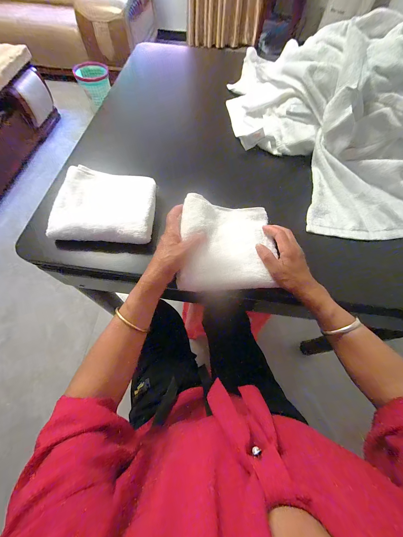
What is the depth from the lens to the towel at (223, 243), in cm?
37.9
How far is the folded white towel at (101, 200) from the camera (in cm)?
41.5
